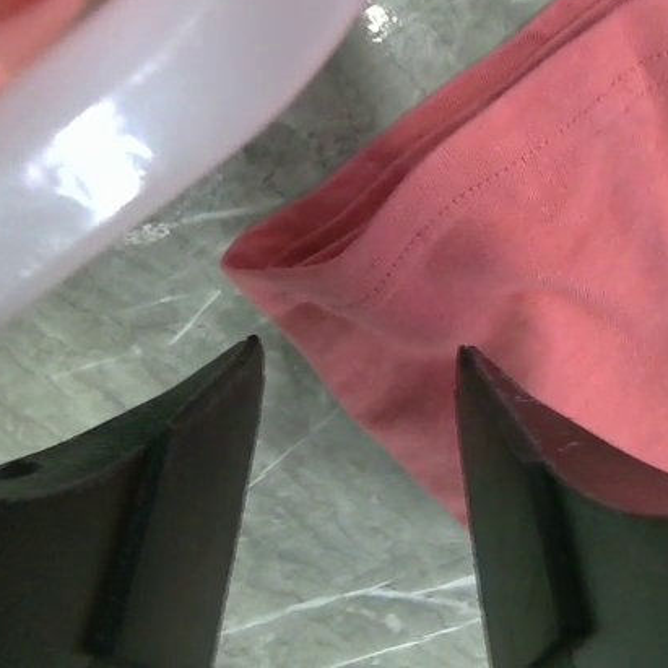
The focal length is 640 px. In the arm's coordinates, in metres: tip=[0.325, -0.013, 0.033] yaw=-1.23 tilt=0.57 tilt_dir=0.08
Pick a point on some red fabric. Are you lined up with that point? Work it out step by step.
Red fabric: pixel (647, 205)
Going straight down, the gripper lands at: (349, 328)
Offset right in the picture ≈ 0.080 m
Offset up in the picture ≈ 0.031 m
Picture right, in the arm's axes = (cos(yaw), sin(yaw)) = (cos(-1.23), sin(-1.23)) = (0.334, -0.942)
Picture up, in the arm's axes = (-sin(yaw), cos(yaw)) = (0.942, 0.334)
Move = offset right × picture right + offset up × picture up = 0.080 × (0.334, -0.942) + 0.031 × (0.942, 0.334) = (0.056, -0.065) m
New position = tip + move = (0.325, -0.013) + (0.056, -0.065) = (0.381, -0.078) m
Length of the move = √(0.056² + (-0.065)²) = 0.086 m
Lined up (within 0.02 m)? 0.086 ≥ 0.02, so no
